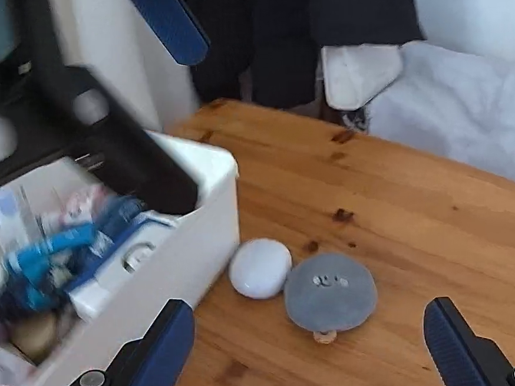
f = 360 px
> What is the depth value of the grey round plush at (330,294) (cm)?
Close to 25.3 cm.
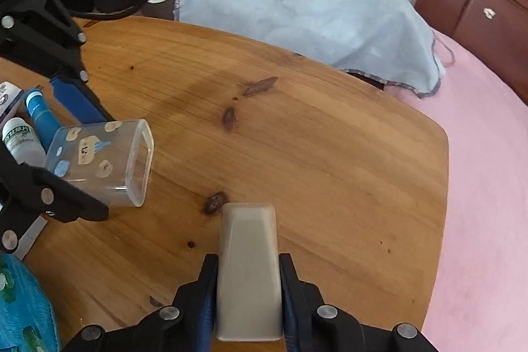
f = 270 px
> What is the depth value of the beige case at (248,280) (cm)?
Close to 9.1 cm.
